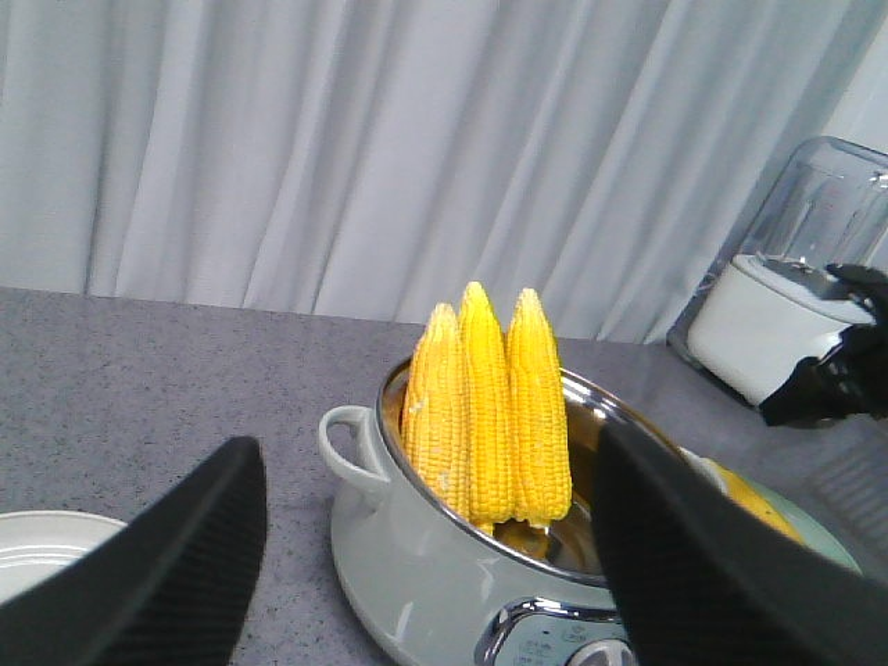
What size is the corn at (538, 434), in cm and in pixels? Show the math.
True size ≈ 18.3 cm
Endpoints: (531, 290), (544, 528)
Size in pixels = √((544 − 531)² + (528 − 290)²) = 238 px
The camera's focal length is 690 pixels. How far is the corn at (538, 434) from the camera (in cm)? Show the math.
Distance = focal length × true size ÷ size in pixels = 690 × 18.3 ÷ 238 = 53.1 cm
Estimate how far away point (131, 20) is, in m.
0.62
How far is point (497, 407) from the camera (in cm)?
49.8
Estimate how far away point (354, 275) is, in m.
0.82
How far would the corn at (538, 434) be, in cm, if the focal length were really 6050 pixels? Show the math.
Distance = focal length × true size ÷ size in pixels = 6050 × 18.3 ÷ 238 = 465.2 cm
